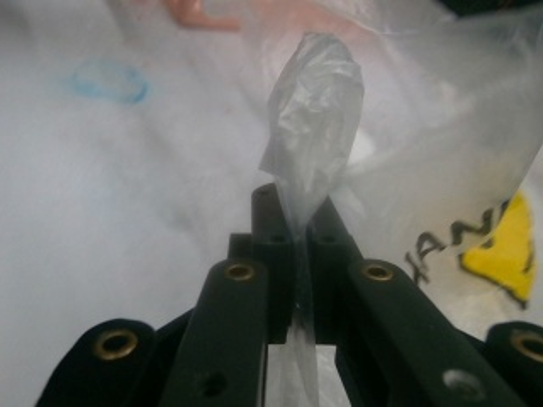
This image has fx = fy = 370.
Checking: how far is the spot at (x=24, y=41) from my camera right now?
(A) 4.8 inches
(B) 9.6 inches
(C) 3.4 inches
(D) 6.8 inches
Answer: (B)
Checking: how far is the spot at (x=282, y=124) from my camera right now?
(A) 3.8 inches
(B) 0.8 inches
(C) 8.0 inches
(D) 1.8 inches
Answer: (A)
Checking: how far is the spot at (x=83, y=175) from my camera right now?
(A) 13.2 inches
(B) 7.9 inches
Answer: (B)
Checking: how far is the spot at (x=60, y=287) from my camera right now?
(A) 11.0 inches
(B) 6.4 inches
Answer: (B)
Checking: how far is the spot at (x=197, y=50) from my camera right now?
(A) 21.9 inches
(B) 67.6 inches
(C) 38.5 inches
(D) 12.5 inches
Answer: (D)
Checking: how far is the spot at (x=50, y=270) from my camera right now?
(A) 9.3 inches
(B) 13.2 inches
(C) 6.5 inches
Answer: (C)
